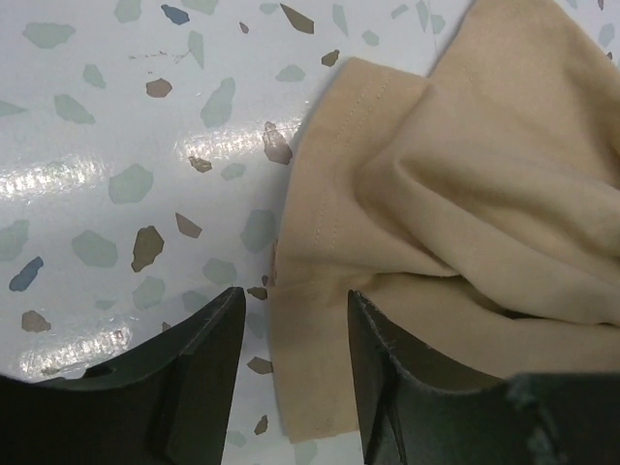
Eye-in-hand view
From this vantage point, how far off is the beige t-shirt at column 466, row 174? Give it in inches. Reply in plain English.
Maybe 7 inches.

In three-dimensional space, how far apart are the beige t-shirt at column 466, row 174 and the spot at column 46, row 280? Give it in inches. Reply in plain English.
Best guess: 7 inches.

Roughly how much farther back than the spot at column 447, row 132 is the spot at column 489, row 84? Give it in inches. Reply in plain English.
The gap is 1 inch.

What is the distance between the camera and the spot at column 346, row 197? Give it in inches. Reply in plain English.
7 inches from the camera.

Depth of the spot at column 213, row 137 from the viewer? Give it in inches. Reply in plain English.
7 inches from the camera.

Quick one: the spot at column 46, row 280 or the spot at column 588, row 275, which is farther out from the camera? Reply in plain English.
The spot at column 588, row 275, it's more distant.

How far off is the spot at column 112, row 186 from whoever took this picture? Give it in inches. Reply in plain English.
Close to 6 inches.

